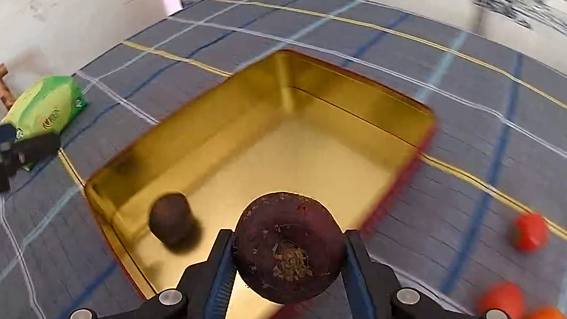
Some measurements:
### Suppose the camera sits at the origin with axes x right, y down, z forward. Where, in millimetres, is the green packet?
(-311, -74, 315)

